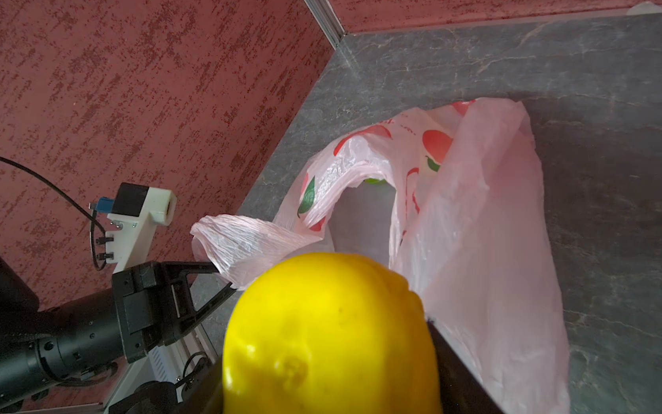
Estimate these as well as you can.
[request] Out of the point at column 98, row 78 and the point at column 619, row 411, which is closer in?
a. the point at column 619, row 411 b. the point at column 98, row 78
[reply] a
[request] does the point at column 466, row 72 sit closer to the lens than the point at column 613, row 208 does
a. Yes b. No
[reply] b
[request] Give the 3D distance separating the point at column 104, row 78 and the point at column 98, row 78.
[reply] 0.8 centimetres
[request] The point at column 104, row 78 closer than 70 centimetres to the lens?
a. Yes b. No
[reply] a
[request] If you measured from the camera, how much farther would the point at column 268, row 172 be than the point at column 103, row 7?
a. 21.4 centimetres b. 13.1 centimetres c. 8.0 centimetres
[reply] a
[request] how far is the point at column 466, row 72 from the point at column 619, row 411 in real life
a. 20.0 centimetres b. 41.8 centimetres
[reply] b
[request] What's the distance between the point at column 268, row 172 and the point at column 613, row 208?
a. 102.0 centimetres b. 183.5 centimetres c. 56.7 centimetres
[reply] c
